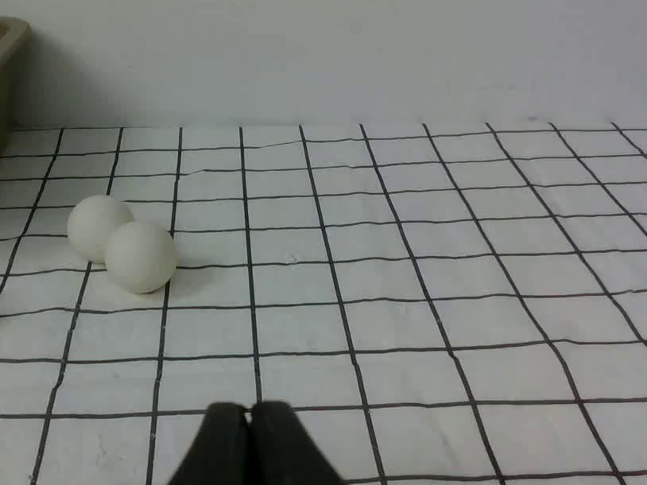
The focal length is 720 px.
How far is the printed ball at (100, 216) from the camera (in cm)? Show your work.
Physical span ≈ 3.8 cm
Opposite edges: (77, 251), (113, 198)
Span in pixels = √((113 - 77)² + (251 - 198)²) = 64 px
Depth = focal length × physical span / span in pixels = 720 × 3.8 / 64 = 42.8 cm
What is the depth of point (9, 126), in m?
0.608
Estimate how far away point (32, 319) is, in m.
0.396
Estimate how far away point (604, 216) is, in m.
0.456
